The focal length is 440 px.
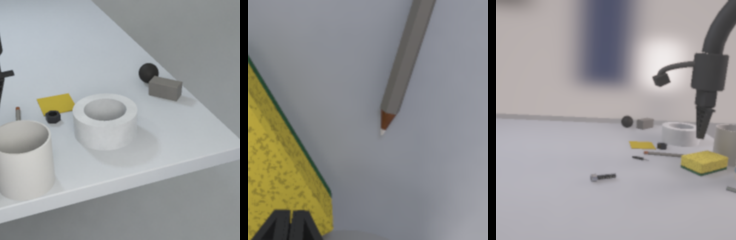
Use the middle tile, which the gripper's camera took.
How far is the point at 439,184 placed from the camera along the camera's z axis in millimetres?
223

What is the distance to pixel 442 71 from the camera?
19.8 centimetres

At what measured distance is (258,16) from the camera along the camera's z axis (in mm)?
178

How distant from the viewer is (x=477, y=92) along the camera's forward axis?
0.668ft
